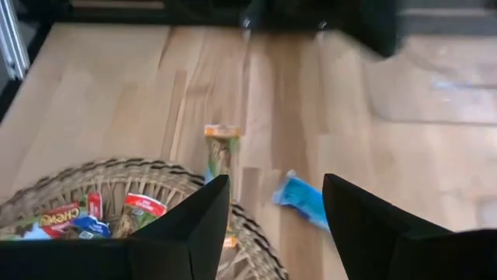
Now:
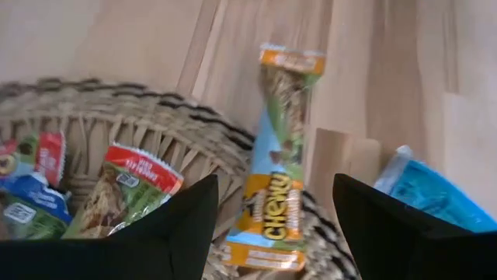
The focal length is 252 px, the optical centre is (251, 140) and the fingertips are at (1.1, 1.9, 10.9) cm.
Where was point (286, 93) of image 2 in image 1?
[217, 152]
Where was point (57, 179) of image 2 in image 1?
[100, 217]
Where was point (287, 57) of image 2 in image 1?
[219, 130]
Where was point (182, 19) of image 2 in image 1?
[159, 115]
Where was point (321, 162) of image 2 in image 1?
[246, 187]
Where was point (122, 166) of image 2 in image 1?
[134, 205]
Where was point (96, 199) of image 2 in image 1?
[123, 224]
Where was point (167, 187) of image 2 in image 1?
[159, 213]
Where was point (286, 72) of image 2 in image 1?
[217, 140]
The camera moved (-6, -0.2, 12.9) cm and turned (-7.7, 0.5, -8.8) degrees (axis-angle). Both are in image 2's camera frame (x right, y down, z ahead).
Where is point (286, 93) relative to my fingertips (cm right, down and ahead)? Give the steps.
Match in image 1: (217, 152)
Lens distortion: small
With the camera's turn undone = (217, 152) rotated by (7.7, -0.5, 8.8) degrees = (216, 113)
Parallax in x = 216 − 286 = -70 px
Pixels from centre = 216 − 251 = -35 px
Depth = (focal length × move right − pixels from centre × move ahead) / parallax = (252 × (-6) − (-35) × 12.9) / (-70) = (-1512 − (-451.5)) / (-70) = -1060.5 / (-70) = 15.2 cm
Right of the camera = (x − centre x) × depth / focal length = (286 − 251) × 15.2 / 252 = 2.1 cm
Down from the camera = (y − centre y) × depth / focal length = (93 − 140) × 15.2 / 252 = -2.8 cm
From the fingertips = (right, down, depth) − fingertips = (2.1, -2.8, 15.2) − (1.1, 1.9, 10.9) = (1.0, -4.7, 4.3) cm
Between the fingers? no
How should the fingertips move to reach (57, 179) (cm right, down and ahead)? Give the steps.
Match in image 1: (100, 217)
Lens distortion: small
With the camera's turn undone = (100, 217) rotated by (7.7, -0.5, 8.8) degrees = (94, 158)
Parallax in x = 94 − 57 = 37 px
Pixels from centre = 94 − 251 = -157 px
Depth = (focal length × move right − pixels from centre × move ahead) / parallax = (252 × (-6) − (-157) × 12.9) / 37 = (-1512 − (-2025.3)) / 37 = 513.3 / 37 = 13.9 cm
Right of the camera = (x − centre x) × depth / focal length = (57 − 251) × 13.9 / 252 = -10.7 cm
Down from the camera = (y − centre y) × depth / focal length = (179 − 140) × 13.9 / 252 = 2.2 cm
From the fingertips = (right, down, depth) − fingertips = (-10.7, 2.2, 13.9) − (1.1, 1.9, 10.9) = (-11.8, 0.3, 3.0) cm
Between the fingers? no
